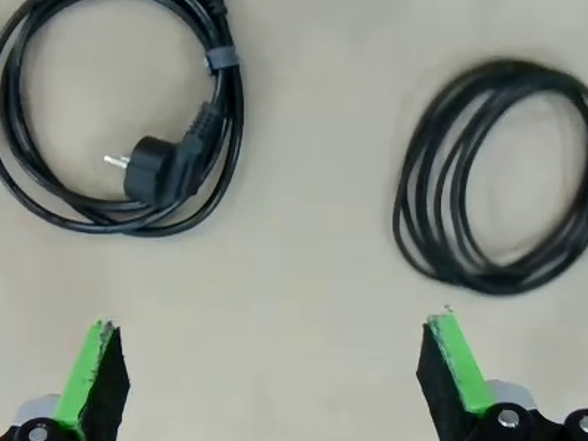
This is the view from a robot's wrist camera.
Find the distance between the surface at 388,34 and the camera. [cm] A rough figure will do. Around 29 cm
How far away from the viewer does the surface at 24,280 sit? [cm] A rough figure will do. Around 32 cm
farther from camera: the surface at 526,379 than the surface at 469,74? Yes
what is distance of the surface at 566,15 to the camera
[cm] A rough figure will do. Around 30 cm
